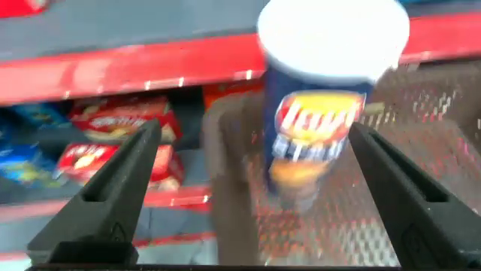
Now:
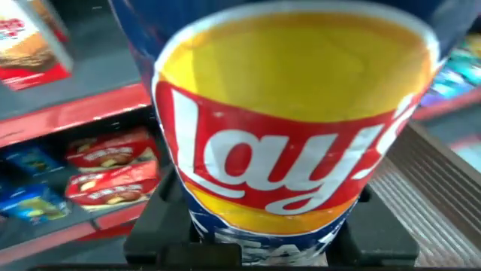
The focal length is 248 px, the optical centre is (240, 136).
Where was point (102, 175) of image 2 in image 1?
[104, 151]
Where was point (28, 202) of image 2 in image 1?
[16, 164]
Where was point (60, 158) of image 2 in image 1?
[65, 115]
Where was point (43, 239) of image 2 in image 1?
[34, 206]
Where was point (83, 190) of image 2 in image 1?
[76, 166]
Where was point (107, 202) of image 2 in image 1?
hidden
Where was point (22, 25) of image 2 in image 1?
out of view
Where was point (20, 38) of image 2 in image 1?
out of view
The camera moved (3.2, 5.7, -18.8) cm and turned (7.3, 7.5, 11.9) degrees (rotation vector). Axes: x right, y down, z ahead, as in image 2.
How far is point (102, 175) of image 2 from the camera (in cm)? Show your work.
Match in image 1: (104, 151)
Lens distortion: small
Corrected for the turn = (104, 151) rotated by (-7.3, -7.5, -11.9) degrees = (65, 220)
Shift in y = 220 - 175 = 45 px
Pixels from centre = 220 - 136 = 84 px
Depth = (focal length · move down - pixels from centre · move ahead) / shift = (248 · 5.7 - 84 · (-18.8)) / 45 = (1413.6 - (-1579.2)) / 45 = 2992.8 / 45 = 66.5 cm
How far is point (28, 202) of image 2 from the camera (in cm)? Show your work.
Match in image 1: (16, 164)
Lens distortion: small
Corrected for the turn = (16, 164) rotated by (-7.3, -7.5, -11.9) degrees = (-45, 262)
Shift in x = -45 - 28 = -73 px
Pixels from centre = -45 - 240 = -285 px
Depth = (focal length · move right - pixels from centre · move ahead) / shift = (248 · 3.2 - (-285) · (-18.8)) / (-73) = (793.6 - 5358) / (-73) = -4564.4 / (-73) = 62.5 cm
